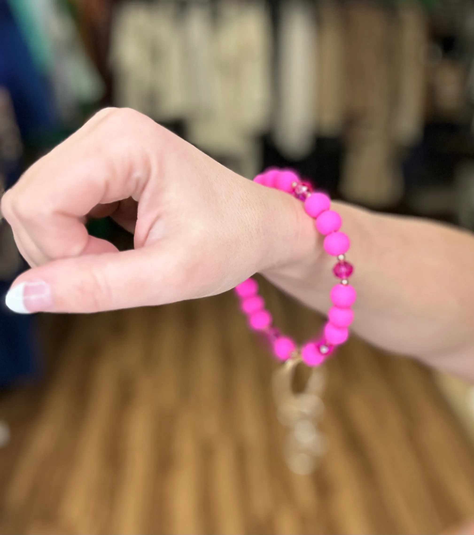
**Question:** Along whichever side is longest, how long is the pink beaded bracelet?
1) 82 mm
2) 145 mm
**Answer:** 1) 82 mm

**Question:** How far off is the pink beaded bracelet from whoever took this picture?
1) 329 mm
2) 175 mm
**Answer:** 1) 329 mm

